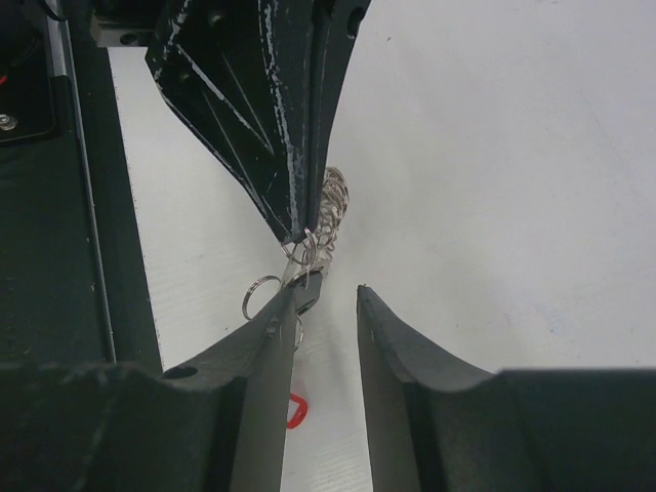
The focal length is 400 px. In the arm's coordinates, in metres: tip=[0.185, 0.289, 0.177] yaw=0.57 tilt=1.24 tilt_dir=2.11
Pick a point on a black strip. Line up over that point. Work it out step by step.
Black strip: pixel (130, 313)
Spot straight below the gripper: (309, 349)
Error right in the picture ~ -0.135 m
Error up in the picture ~ 0.026 m
Picture right, in the arm's axes = (cos(yaw), sin(yaw)) = (cos(0.57), sin(0.57)) = (0.842, 0.540)
Picture up, in the arm's axes = (-sin(yaw), cos(yaw)) = (-0.540, 0.842)
Move = error right * picture right + error up * picture up = -0.135 * (0.842, 0.540) + 0.026 * (-0.540, 0.842) = (-0.128, -0.051) m
New position = tip + move = (0.185, 0.289) + (-0.128, -0.051) = (0.057, 0.238) m
Distance to move = sqrt((-0.128)**2 + (-0.051)**2) = 0.138 m
Lined up before the move (within 0.02 m)? 0.138 >= 0.02, so no
